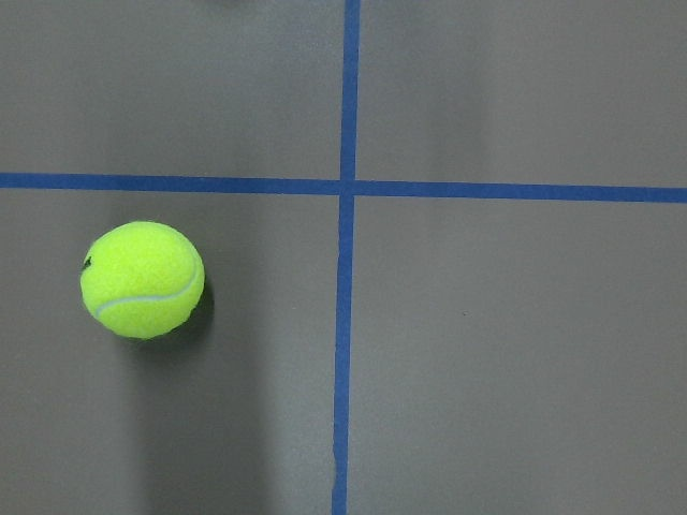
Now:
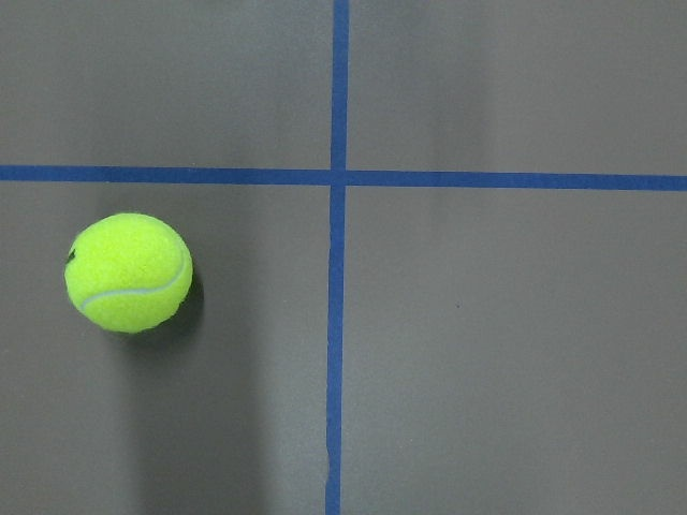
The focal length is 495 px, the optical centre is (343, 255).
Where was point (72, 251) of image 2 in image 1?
[88, 258]
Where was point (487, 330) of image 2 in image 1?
[492, 339]
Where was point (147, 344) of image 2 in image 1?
[158, 350]
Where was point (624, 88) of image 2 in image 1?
[626, 102]
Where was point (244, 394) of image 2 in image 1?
[252, 400]
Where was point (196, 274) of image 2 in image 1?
[208, 281]
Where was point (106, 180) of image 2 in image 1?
[120, 189]
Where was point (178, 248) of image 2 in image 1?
[191, 256]
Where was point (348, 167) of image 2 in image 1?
[357, 178]
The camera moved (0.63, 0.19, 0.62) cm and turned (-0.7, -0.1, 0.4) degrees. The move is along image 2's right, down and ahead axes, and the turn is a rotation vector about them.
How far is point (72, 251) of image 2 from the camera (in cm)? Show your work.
Match in image 1: (88, 258)
Lens distortion: small
Without the rotation = (88, 258) rotated by (0.7, 0.1, -0.4) degrees = (89, 254)
Shift in x = 89 - 72 = 17 px
Pixels from centre = 89 - 343 = -254 px
Depth = (focal length * move right - pixels from centre * move ahead) / shift = (495 * 0.63 - (-254) * 0.62) / 17 = (311.85 - (-157.48)) / 17 = 469.33 / 17 = 27.6 cm
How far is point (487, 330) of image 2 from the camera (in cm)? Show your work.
Match in image 1: (492, 339)
Lens distortion: small
Without the rotation = (492, 339) rotated by (0.7, 0.1, -0.4) degrees = (493, 332)
Shift in x = 493 - 487 = 6 px, too small to triangulate
Estimated depth ~ 33.3 cm
